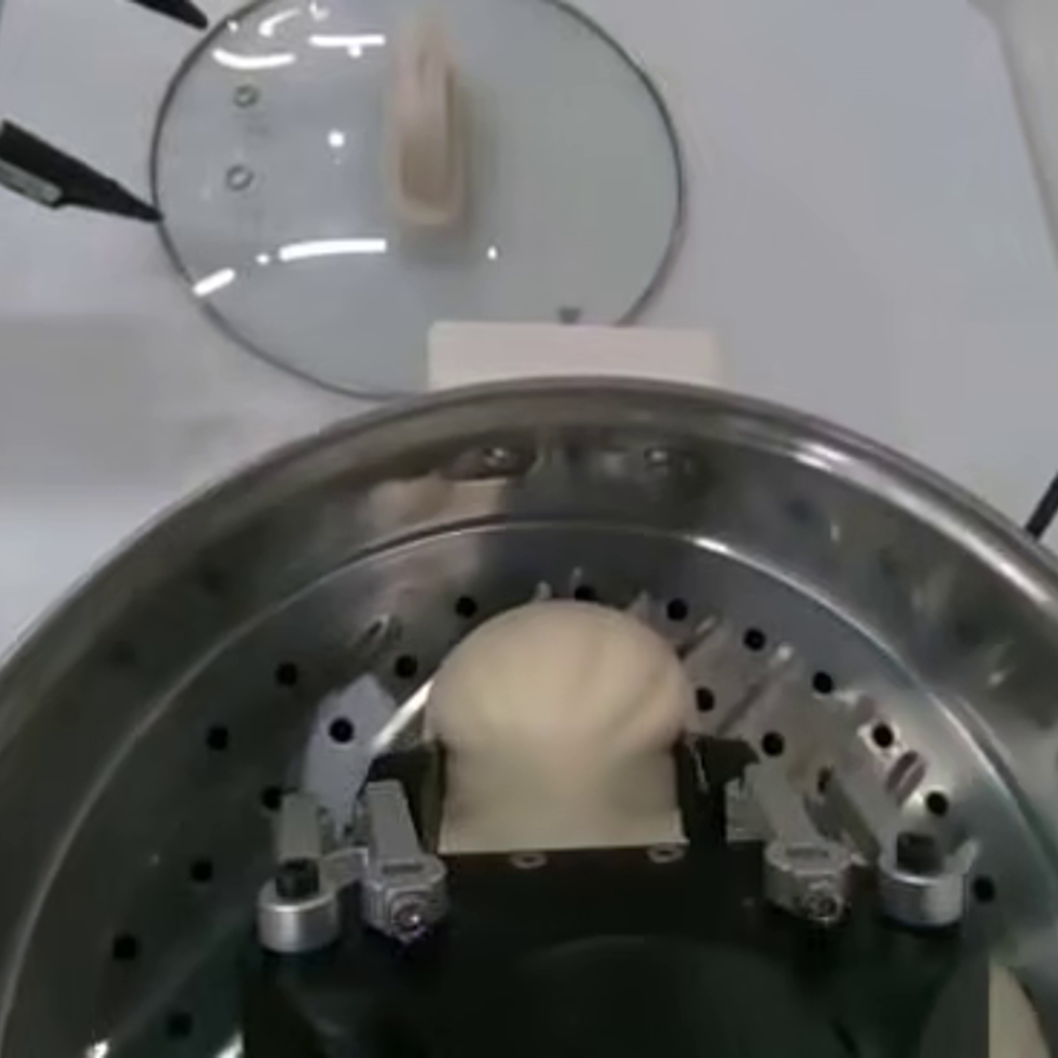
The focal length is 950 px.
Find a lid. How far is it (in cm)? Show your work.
Location: (329, 280)
Endpoints: (156, 196), (682, 196)
Apparent span = 682 - 156 = 526 px
True span ≈ 27.5 cm
Depth = focal length · true span / apparent span = 950 · 27.5 / 526 = 49.7 cm
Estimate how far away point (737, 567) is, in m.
0.28
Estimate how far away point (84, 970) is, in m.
0.23
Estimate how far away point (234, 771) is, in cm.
25.4
